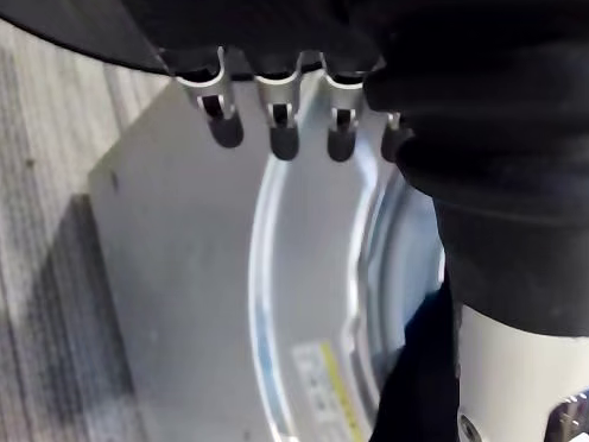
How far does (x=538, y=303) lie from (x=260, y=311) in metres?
0.207

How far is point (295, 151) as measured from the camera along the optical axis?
189 mm

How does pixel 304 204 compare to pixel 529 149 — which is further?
pixel 304 204

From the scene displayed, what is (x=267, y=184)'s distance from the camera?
0.771 ft

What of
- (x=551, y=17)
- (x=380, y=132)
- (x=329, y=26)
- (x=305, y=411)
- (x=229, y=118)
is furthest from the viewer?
(x=305, y=411)

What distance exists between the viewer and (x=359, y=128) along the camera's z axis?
0.642ft

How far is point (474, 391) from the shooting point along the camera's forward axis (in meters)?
0.074

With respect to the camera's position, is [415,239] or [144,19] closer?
[144,19]

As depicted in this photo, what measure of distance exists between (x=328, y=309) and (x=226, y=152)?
12.8cm

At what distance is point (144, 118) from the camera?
32.4cm

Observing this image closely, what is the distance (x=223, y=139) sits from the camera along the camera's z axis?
0.172 metres

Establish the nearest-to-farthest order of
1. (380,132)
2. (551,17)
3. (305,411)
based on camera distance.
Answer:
(551,17) → (380,132) → (305,411)

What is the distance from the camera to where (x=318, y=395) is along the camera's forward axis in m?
0.232

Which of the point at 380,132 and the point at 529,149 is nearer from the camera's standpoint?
the point at 529,149

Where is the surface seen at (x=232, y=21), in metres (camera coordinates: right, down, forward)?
(-0.013, -0.040, 0.074)

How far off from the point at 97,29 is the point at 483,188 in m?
0.241

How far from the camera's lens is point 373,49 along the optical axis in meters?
0.069

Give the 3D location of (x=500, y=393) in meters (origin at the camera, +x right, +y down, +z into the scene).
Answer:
(0.040, 0.033, 0.067)

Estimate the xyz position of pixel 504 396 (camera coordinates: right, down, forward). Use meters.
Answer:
(0.040, 0.033, 0.066)

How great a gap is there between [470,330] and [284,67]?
9.9 cm

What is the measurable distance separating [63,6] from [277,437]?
11.64 inches

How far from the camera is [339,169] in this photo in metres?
0.207

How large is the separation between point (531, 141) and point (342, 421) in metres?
0.225
